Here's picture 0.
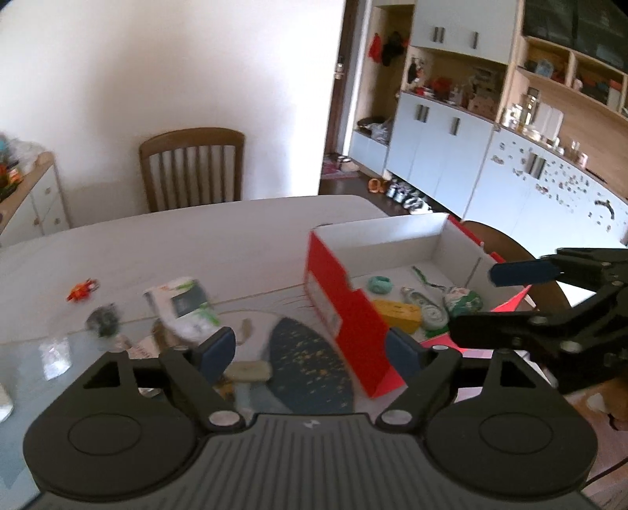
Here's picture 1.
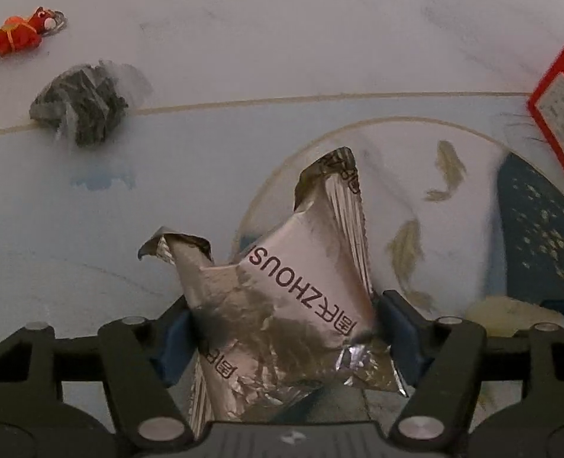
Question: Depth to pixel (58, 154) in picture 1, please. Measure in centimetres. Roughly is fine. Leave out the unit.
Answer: 20

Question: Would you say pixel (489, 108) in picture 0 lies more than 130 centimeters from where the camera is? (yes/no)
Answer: yes

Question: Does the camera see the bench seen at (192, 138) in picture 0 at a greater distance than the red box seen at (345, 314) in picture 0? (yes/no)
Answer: yes

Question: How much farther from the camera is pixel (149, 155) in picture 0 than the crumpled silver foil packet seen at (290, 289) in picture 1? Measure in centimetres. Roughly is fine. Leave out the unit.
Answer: 86

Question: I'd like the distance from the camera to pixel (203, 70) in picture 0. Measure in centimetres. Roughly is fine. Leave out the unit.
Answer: 93

